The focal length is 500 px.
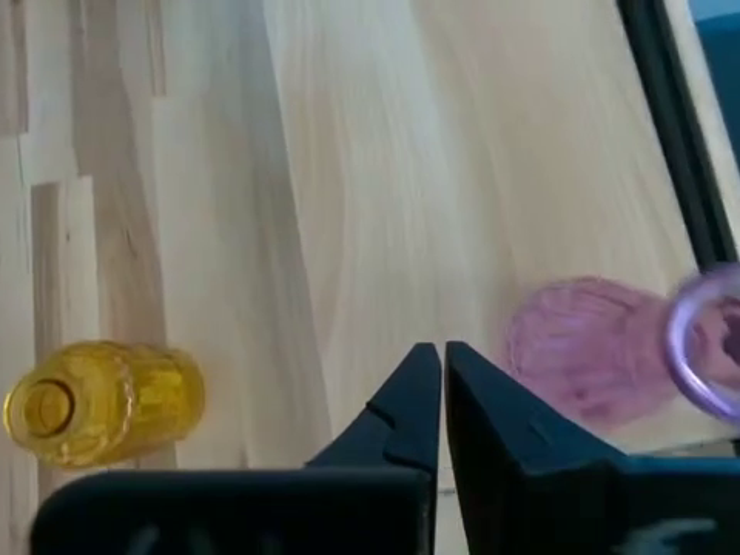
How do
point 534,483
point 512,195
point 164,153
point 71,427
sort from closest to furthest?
1. point 534,483
2. point 71,427
3. point 512,195
4. point 164,153

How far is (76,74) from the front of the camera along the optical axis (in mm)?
360

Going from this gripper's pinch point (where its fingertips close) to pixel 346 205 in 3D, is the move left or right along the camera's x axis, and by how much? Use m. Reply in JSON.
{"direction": "left", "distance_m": 0.028}

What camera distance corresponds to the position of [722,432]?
0.745 feet

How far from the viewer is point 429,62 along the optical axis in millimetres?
281

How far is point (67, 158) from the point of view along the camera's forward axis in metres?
0.35

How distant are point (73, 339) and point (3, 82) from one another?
0.20m

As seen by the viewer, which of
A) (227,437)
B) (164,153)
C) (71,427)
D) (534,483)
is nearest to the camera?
(534,483)

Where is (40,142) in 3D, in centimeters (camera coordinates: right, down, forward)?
(-22.7, -9.3, 35.4)

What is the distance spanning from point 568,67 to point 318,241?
168mm

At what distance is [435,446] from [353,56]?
0.883 ft

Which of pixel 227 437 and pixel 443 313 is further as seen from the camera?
pixel 227 437

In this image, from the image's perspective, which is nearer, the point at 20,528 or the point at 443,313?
the point at 443,313

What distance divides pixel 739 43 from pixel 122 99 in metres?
1.40

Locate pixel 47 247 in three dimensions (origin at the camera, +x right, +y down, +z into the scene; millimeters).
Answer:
(-213, -20, 339)

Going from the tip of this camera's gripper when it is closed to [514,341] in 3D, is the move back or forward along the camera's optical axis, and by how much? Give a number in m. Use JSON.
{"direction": "forward", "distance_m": 0.140}

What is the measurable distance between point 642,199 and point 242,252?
233 millimetres

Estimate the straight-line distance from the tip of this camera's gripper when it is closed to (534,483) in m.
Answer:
0.06

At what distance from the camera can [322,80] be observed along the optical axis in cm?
28.7

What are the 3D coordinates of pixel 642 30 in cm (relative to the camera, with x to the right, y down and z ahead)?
(16.5, -15.0, 29.3)

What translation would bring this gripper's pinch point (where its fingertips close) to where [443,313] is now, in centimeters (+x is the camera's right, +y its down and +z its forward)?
(2.2, 0.0, 14.7)

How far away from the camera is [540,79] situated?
0.27 meters

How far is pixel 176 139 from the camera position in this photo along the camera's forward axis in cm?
34.1

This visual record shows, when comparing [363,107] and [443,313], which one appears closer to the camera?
[443,313]

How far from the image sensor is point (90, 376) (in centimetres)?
22.8

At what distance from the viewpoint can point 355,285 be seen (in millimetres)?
264

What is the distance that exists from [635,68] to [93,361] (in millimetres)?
314
